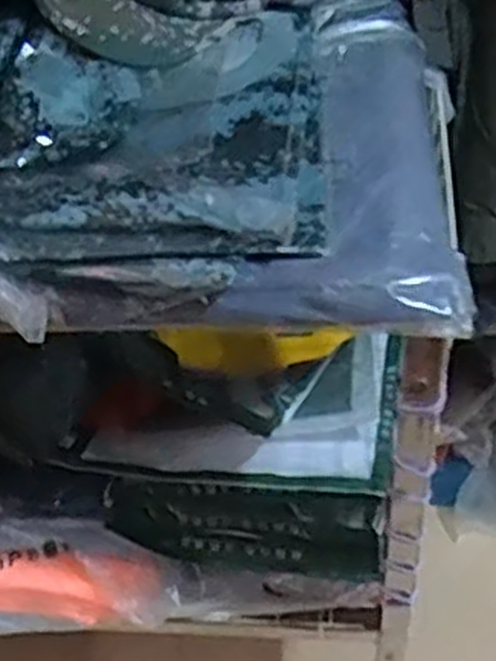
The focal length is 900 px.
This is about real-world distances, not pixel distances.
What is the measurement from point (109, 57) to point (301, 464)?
16.82 inches

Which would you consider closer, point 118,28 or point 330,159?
point 330,159

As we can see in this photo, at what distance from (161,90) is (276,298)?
0.741 feet

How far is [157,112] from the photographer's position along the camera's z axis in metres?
0.70

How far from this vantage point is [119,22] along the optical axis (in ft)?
2.49

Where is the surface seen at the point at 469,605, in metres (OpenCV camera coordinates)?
(0.329, 0.410, 1.372)

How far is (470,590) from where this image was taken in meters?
1.40

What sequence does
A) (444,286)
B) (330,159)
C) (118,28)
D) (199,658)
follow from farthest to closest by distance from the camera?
(199,658) > (118,28) > (330,159) > (444,286)

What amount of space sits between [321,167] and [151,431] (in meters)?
0.42

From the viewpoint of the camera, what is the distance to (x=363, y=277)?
0.60m

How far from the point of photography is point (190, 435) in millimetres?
970

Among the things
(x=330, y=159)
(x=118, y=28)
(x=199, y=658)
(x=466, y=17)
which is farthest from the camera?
(x=199, y=658)

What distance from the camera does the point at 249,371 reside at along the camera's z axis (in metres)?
0.94

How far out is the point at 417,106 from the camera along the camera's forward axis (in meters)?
0.78

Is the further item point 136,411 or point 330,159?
point 136,411

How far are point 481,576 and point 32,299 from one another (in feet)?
3.35

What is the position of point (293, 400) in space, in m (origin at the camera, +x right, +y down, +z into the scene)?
(0.046, 0.072, 0.926)

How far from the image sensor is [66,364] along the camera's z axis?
95.9 centimetres

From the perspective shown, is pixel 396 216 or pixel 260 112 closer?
pixel 396 216

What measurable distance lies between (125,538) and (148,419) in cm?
13.0

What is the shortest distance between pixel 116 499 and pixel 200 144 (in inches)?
16.83

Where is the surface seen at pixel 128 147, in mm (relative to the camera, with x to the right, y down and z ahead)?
(-88, -136, 667)

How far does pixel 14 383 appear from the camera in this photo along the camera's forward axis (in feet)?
2.99
